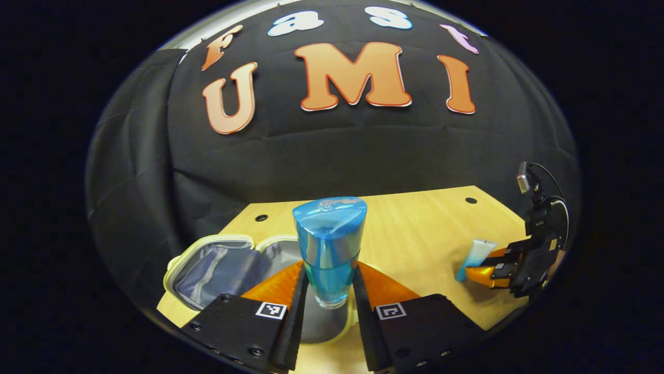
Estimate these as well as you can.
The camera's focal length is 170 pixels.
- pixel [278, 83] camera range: 0.437 m
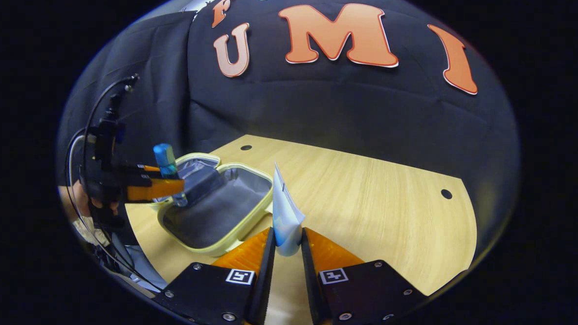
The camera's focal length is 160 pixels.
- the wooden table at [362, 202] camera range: 0.372 m
